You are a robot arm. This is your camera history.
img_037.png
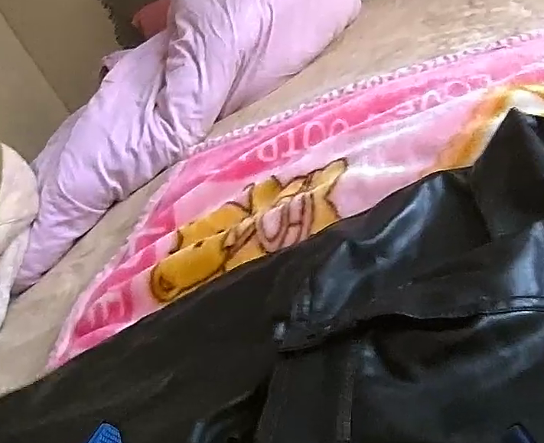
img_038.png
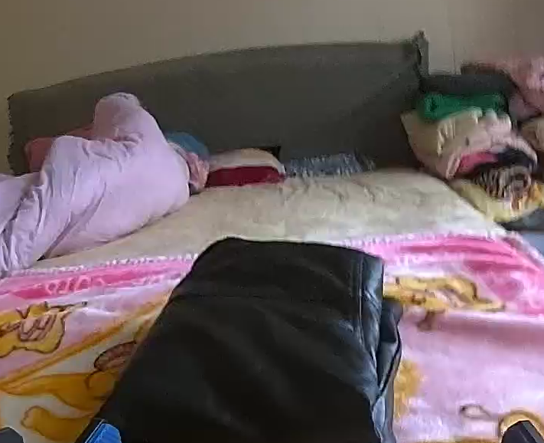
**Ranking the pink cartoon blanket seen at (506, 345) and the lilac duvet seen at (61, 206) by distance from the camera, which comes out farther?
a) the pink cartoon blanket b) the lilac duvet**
b)

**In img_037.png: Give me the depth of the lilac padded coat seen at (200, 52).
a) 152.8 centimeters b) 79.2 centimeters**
b)

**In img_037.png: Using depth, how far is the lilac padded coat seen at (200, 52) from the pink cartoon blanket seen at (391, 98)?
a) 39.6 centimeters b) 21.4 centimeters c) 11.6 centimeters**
a)

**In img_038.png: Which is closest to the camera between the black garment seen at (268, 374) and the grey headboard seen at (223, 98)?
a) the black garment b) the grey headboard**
a)

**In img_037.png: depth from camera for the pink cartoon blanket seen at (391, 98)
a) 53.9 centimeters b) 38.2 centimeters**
a)

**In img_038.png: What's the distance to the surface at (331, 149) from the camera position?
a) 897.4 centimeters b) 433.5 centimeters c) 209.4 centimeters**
c)

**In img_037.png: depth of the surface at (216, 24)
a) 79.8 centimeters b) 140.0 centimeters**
a)

